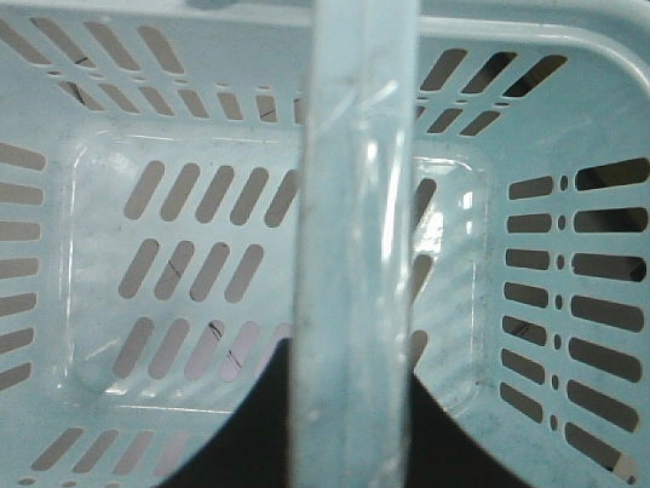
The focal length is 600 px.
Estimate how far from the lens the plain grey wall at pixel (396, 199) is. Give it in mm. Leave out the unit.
not visible
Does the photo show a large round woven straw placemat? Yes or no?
no
How do the spot at (219, 445) and the spot at (636, 145) compare, which is closer to the camera?
spot at (219, 445)
